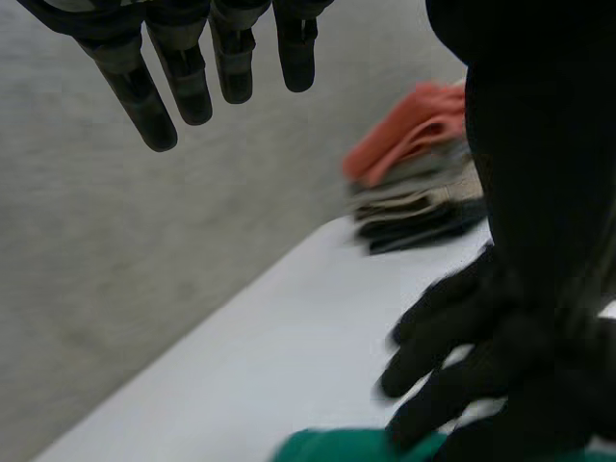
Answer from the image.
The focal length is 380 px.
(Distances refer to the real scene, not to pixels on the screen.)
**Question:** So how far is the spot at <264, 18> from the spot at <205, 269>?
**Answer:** Roughly 648mm in a straight line.

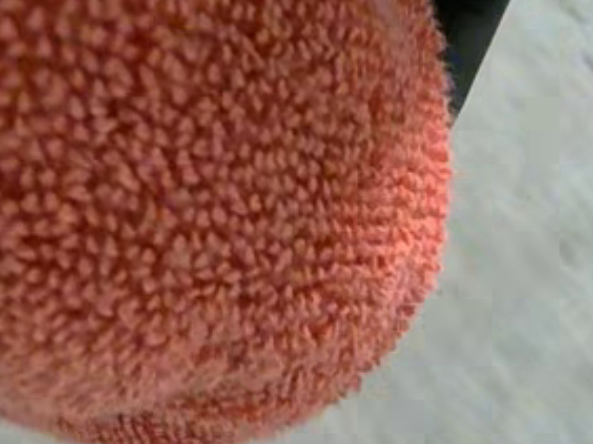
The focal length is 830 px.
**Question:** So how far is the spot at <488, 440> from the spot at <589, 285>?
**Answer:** Roughly 130mm in a straight line.

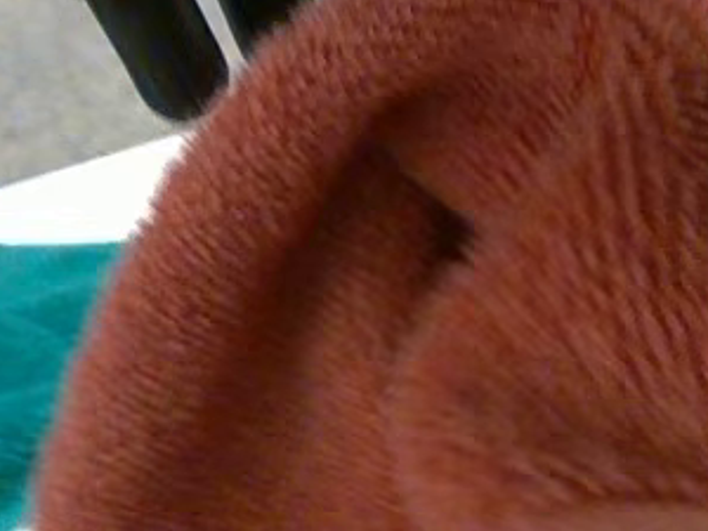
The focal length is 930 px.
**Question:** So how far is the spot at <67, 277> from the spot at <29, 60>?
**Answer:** Roughly 293mm in a straight line.

